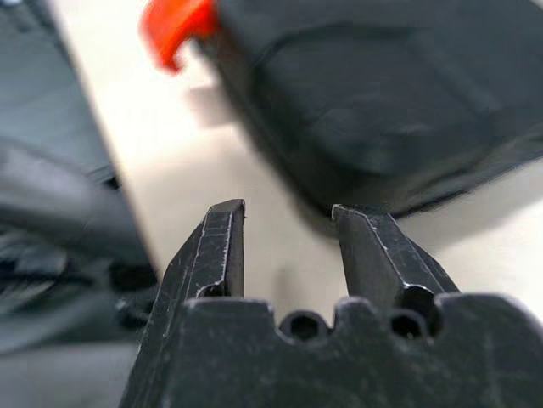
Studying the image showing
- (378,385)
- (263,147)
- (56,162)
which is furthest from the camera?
(56,162)

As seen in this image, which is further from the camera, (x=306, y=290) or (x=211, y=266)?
(x=306, y=290)

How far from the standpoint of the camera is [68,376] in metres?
0.253

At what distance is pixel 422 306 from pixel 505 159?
0.116 m

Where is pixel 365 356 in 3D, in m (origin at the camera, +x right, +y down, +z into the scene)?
(0.015, 0.024, 0.051)

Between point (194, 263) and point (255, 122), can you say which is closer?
point (194, 263)

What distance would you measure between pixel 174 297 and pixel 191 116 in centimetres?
14.5

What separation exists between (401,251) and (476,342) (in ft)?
0.077

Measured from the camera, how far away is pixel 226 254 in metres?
0.070

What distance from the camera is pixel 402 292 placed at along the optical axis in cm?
6.6

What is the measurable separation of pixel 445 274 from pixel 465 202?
0.110 metres

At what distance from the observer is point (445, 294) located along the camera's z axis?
0.061 m

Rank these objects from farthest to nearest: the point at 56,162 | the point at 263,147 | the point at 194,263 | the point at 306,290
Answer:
the point at 56,162
the point at 263,147
the point at 306,290
the point at 194,263

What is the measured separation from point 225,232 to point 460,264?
0.388 ft

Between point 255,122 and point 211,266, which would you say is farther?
point 255,122

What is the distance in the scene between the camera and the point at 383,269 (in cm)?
7.2

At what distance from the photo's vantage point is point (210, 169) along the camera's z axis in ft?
0.571

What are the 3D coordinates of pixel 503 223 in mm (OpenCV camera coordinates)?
(109, 9, 156)

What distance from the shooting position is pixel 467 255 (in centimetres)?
14.8

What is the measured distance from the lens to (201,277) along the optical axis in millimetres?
64

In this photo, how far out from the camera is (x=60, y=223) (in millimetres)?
363

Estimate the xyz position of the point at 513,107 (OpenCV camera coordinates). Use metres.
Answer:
(0.103, -0.040, 0.142)

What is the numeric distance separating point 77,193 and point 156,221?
0.855 ft
